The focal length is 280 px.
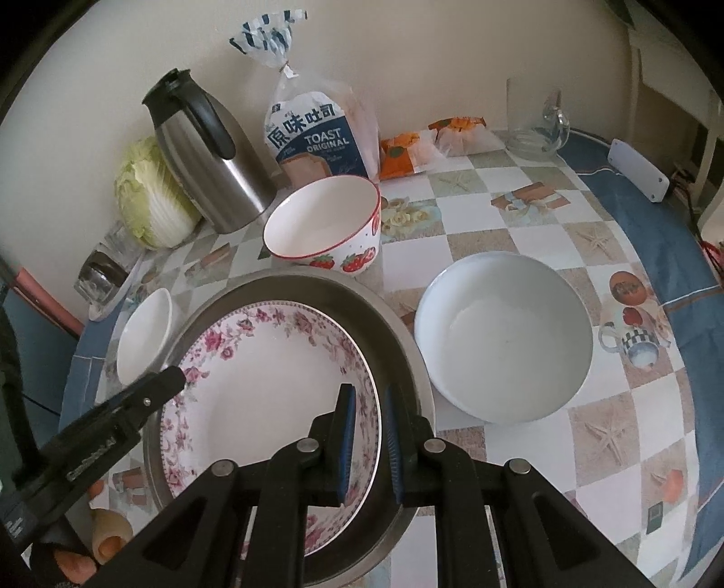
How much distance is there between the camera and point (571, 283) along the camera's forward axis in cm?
20.1

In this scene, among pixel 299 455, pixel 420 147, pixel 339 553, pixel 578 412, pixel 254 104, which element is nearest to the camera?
pixel 299 455

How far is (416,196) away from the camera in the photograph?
30.7cm

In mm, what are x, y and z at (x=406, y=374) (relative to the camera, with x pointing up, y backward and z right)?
(-29, -144, 21)

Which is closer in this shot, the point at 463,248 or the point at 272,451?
the point at 272,451

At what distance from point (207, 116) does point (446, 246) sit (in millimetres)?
308

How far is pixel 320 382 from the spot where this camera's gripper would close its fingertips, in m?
0.06

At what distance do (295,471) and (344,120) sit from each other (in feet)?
1.07

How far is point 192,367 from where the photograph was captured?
19.8 centimetres

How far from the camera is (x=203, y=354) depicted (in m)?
0.20

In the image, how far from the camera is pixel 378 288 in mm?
253

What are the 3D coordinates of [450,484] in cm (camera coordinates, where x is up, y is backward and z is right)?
(-4.3, -6.0, 2.2)

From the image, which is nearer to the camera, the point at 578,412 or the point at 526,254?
the point at 578,412

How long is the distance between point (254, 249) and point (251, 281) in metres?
0.14

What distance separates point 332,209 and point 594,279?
0.28m

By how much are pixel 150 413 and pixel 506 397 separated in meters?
0.22

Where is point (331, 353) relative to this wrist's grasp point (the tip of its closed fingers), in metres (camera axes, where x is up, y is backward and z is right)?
(0.014, -0.051, -0.024)

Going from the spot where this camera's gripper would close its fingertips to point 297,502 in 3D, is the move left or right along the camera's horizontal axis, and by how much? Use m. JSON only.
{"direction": "left", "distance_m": 0.018}

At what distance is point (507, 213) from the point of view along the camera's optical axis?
0.854ft

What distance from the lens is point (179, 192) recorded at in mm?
354

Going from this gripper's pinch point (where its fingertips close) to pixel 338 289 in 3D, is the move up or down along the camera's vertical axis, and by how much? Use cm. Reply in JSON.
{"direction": "up", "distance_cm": 5.6}

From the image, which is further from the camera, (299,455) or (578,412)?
(578,412)

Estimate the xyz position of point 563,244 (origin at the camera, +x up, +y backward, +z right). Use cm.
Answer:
(7.5, -22.2, 19.8)

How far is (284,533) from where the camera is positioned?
0.04 metres

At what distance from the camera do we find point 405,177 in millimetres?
333

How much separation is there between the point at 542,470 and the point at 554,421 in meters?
0.04

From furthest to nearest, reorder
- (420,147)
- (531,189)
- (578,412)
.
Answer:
1. (420,147)
2. (531,189)
3. (578,412)
